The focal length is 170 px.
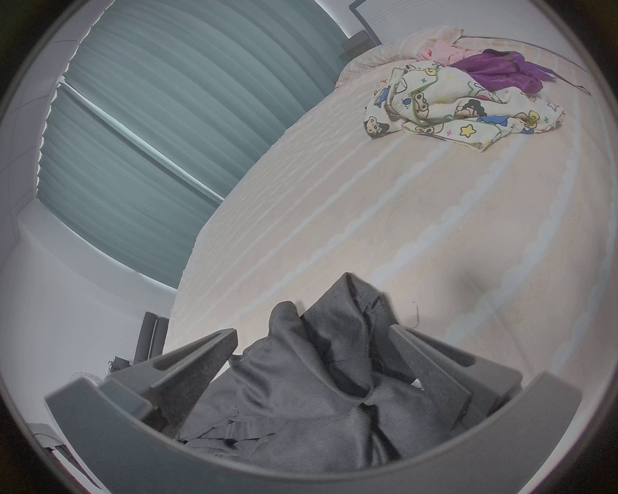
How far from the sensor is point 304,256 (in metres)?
0.238

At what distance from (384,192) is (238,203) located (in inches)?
26.08

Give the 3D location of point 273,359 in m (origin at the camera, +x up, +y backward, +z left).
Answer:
(-0.127, -0.164, 0.040)

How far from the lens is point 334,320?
0.146m

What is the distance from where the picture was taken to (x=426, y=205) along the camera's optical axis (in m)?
0.149

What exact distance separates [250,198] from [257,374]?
571 millimetres

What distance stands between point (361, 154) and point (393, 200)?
0.143 meters

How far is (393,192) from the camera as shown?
0.608 feet

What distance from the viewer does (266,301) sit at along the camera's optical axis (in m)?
0.246

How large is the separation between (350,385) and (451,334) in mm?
84

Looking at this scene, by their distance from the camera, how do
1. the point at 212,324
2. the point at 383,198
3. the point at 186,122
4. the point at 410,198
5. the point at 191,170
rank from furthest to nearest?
the point at 191,170
the point at 186,122
the point at 212,324
the point at 383,198
the point at 410,198

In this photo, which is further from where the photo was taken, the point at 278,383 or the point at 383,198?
the point at 383,198

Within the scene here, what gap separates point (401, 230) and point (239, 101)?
1504 millimetres

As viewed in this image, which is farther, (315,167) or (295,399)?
(315,167)

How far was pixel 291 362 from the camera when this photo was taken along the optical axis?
151 millimetres

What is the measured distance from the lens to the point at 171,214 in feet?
4.463

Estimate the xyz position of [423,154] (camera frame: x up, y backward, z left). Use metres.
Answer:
(0.123, -0.177, -0.153)

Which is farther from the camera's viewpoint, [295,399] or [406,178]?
[406,178]

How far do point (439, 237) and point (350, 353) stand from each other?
0.420 feet

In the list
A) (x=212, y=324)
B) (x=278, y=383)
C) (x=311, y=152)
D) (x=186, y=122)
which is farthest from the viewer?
(x=186, y=122)

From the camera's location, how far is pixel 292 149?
22.61 inches

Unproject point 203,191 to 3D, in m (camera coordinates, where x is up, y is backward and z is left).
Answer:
(0.512, -1.324, 0.959)

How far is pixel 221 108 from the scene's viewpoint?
3.126 ft
